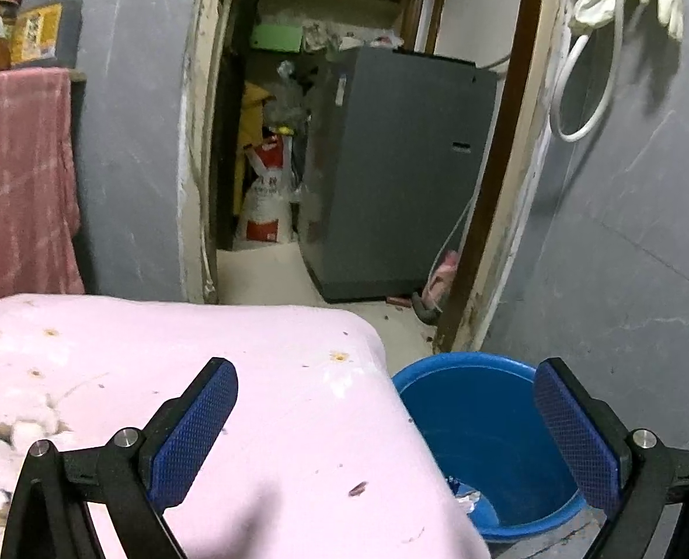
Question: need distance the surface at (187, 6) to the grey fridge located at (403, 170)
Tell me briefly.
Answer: Close to 0.788 m.

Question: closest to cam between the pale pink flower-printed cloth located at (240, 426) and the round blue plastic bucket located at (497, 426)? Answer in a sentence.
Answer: The closer one is the pale pink flower-printed cloth.

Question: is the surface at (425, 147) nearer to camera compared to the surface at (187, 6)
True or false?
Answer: False

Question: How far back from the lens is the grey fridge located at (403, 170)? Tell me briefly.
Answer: Estimated at 1.058 m.

